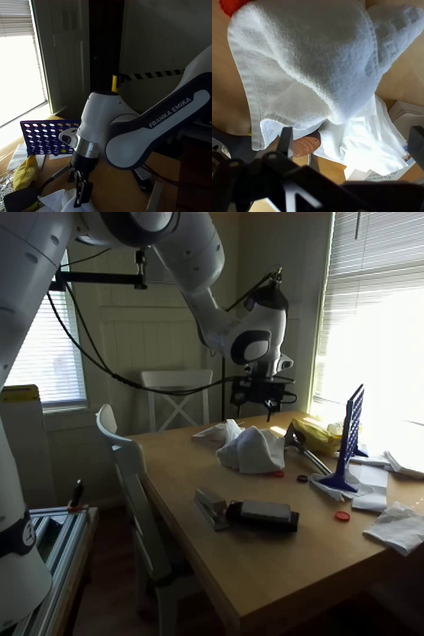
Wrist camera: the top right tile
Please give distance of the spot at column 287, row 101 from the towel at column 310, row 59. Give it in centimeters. Looks like 6.0 cm.
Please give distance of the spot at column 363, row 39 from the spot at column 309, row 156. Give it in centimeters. Looks like 25.8 cm.
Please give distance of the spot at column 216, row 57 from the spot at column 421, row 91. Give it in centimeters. Looks like 30.8 cm.
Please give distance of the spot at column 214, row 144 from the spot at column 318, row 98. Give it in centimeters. Looks like 21.1 cm.
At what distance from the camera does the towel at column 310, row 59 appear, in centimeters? About 16.9 cm.
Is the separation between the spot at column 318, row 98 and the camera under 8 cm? No
